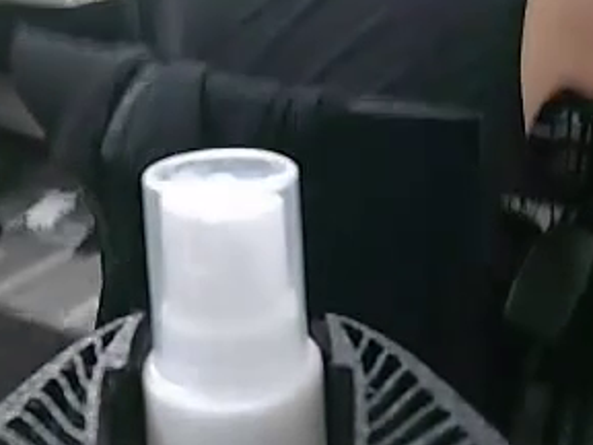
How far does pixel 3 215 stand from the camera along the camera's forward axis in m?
2.520

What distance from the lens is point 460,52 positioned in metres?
0.795

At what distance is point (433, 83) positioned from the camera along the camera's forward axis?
80.1cm

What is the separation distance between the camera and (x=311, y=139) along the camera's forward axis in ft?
2.453

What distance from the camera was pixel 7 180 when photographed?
2.718 meters

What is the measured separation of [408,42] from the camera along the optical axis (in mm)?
791

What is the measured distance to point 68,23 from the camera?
2.401 metres

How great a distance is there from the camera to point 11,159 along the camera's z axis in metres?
2.844

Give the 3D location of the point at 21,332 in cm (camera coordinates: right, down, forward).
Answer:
(-19.8, 7.9, 67.3)

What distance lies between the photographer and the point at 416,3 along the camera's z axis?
787mm
